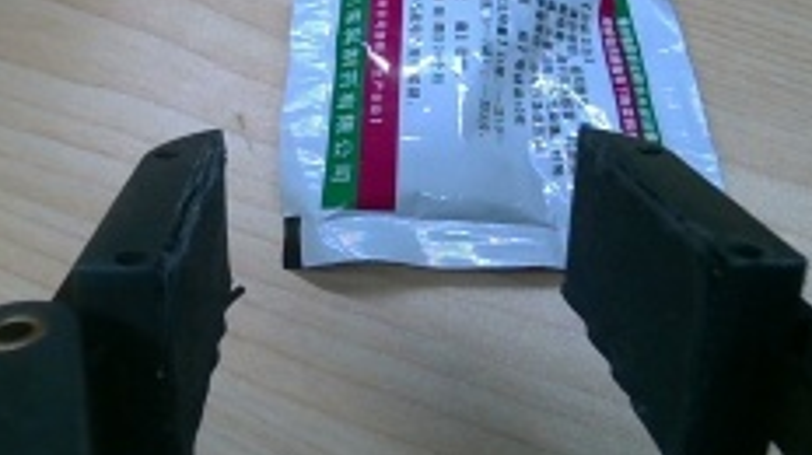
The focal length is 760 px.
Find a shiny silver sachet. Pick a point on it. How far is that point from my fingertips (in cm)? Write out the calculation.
Where the fingertips would meet: pixel (394, 177), depth ≈ 11.2 cm
Shiny silver sachet: pixel (488, 110), depth ≈ 14.6 cm
Forward = object depth − fingertip depth = 14.6 − 11.2 = 3.4 cm
Right of the fingertips ≈ 2.1 cm
Down from the fingertips ≈ -1.1 cm
Total distance = √(forward² + right² + down²) = √(3.4² + 2.1² + (-1.1)²) = 4.1 cm
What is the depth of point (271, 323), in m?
0.138
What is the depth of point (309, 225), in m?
0.140
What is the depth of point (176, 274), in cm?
7.1
